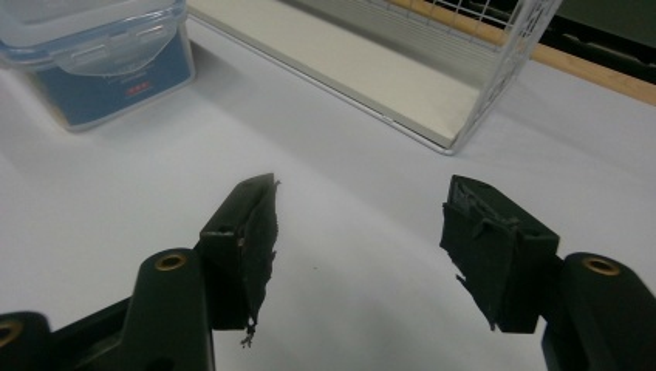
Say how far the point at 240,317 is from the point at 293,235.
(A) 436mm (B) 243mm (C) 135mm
C
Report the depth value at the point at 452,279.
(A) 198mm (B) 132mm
A
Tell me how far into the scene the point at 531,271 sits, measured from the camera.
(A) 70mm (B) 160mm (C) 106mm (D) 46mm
A
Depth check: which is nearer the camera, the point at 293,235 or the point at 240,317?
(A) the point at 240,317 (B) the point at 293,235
A
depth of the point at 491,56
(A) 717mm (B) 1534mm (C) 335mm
C
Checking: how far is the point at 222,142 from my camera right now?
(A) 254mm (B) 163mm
A
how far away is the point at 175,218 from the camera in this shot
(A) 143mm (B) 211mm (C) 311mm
B
